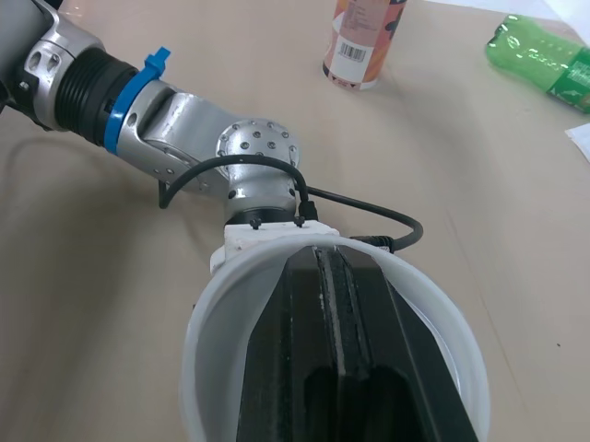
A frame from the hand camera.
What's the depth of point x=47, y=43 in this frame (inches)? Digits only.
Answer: 8.2
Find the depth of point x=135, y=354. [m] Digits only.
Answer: 0.218
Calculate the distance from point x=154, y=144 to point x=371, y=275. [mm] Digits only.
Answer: 186
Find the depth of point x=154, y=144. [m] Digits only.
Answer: 0.218
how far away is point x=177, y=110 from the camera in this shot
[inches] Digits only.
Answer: 8.9
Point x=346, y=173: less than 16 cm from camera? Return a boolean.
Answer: false
